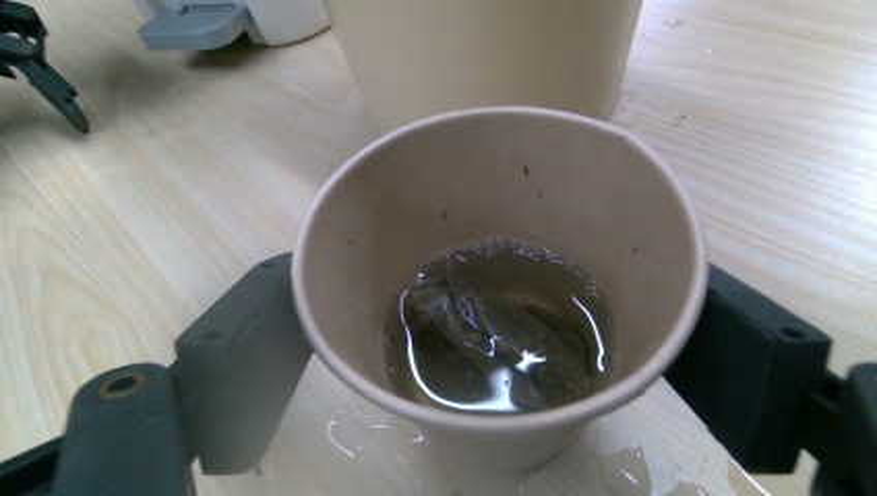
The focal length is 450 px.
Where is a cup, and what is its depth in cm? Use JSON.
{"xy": [534, 174], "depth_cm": 9.5}
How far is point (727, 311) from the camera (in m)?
0.070
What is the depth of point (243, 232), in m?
0.207
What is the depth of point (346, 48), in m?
0.203
